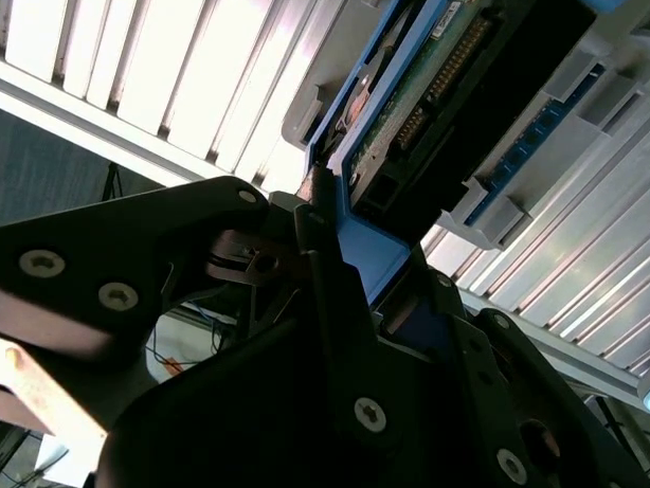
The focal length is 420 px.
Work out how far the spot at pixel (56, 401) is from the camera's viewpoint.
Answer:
Measured from the camera, the spot at pixel (56, 401) is 6.4 centimeters away.
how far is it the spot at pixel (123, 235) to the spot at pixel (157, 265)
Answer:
The 3D distance between the spot at pixel (123, 235) and the spot at pixel (157, 265) comes to 0.9 centimeters.
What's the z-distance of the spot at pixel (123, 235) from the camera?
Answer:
The camera sees the spot at pixel (123, 235) at a depth of 8.0 centimeters.
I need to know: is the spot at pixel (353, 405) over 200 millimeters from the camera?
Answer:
No
